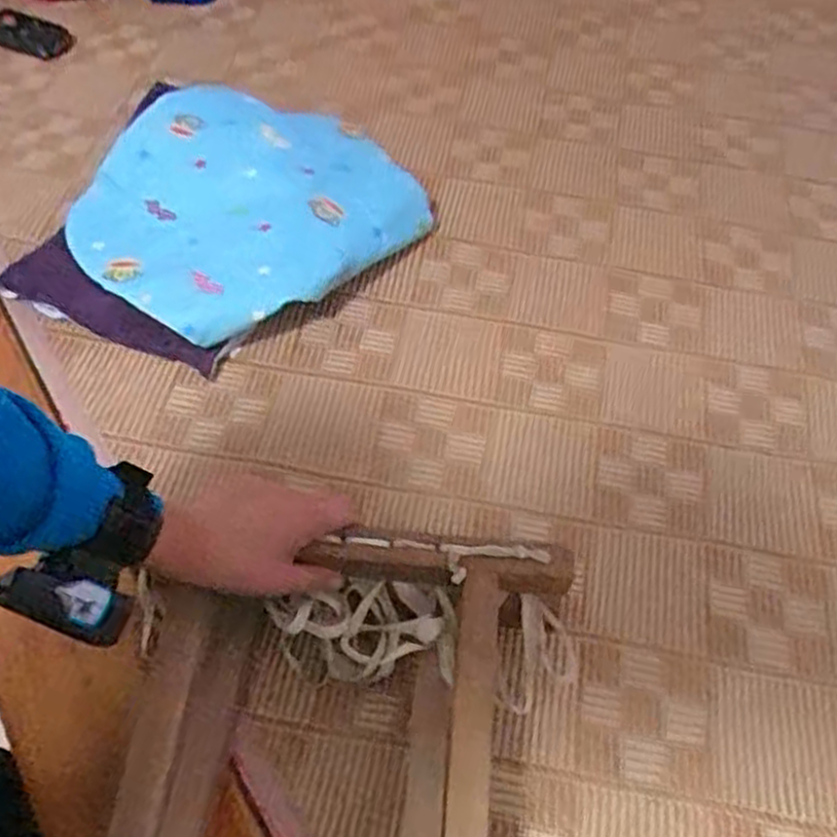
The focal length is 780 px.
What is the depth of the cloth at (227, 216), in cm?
83.2
